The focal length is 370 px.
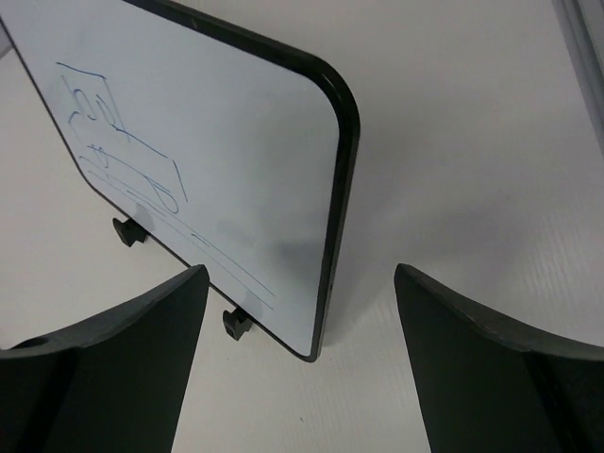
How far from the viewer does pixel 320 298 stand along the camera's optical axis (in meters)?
0.190

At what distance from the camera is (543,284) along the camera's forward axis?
0.704 ft

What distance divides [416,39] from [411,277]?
19.0 centimetres

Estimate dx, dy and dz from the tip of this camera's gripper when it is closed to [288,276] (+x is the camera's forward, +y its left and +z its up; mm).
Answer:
(50, 7, -6)

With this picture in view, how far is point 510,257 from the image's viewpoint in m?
0.222

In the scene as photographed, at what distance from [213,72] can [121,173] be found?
0.593 feet

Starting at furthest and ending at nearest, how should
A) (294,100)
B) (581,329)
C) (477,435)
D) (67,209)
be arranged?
(67,209) > (581,329) > (294,100) > (477,435)

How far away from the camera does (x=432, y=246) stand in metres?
0.243

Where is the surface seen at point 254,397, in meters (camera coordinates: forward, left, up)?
(0.309, 0.041, -0.140)

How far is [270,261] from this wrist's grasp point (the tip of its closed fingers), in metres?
0.056

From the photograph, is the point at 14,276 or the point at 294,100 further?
the point at 14,276

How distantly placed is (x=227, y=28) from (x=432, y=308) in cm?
11.2

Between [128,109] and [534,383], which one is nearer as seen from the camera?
[534,383]

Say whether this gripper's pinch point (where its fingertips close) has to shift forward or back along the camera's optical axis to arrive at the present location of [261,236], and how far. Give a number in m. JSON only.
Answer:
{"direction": "forward", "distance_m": 0.043}

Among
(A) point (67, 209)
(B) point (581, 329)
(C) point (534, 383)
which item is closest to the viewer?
(C) point (534, 383)

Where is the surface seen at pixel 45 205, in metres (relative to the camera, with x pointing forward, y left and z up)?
(0.454, 0.321, 0.033)

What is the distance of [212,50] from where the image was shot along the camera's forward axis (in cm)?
13.3

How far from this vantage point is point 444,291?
4.40 inches

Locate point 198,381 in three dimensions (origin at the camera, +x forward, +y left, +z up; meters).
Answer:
(0.337, 0.096, -0.138)

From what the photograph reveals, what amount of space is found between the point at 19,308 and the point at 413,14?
1.855ft

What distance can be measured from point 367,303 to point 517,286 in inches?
3.75

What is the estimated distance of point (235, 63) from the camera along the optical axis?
129 millimetres

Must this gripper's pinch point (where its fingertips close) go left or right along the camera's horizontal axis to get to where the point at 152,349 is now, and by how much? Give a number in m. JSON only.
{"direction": "left", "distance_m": 0.039}

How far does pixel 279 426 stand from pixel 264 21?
33.2cm

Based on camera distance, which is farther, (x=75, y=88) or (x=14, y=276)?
(x=14, y=276)

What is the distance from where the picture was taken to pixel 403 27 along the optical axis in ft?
0.822

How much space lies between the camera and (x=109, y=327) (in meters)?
0.084
